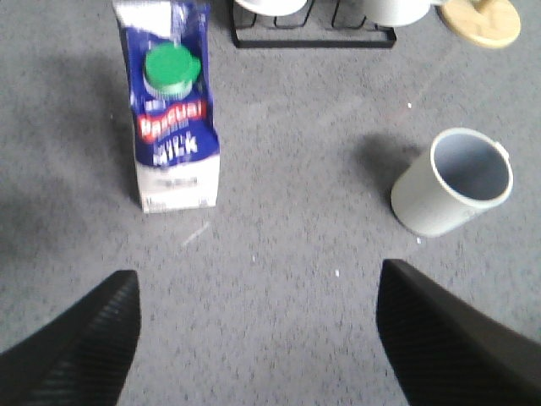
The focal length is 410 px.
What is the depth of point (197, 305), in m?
0.40
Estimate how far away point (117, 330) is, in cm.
9.3
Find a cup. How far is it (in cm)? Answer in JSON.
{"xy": [461, 178], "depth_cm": 45.0}
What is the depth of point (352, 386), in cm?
39.6
